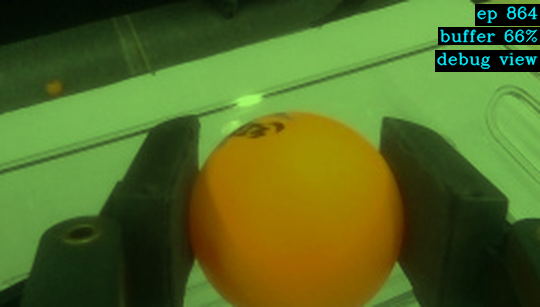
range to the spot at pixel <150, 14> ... 5 ft.
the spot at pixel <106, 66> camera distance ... 4 ft.
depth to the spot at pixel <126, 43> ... 4 ft.
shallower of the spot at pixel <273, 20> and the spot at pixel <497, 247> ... The spot at pixel <497, 247>.
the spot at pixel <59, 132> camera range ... 1 ft.
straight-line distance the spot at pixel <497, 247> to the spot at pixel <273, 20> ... 5 ft.
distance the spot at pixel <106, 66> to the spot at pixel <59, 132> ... 4 ft.
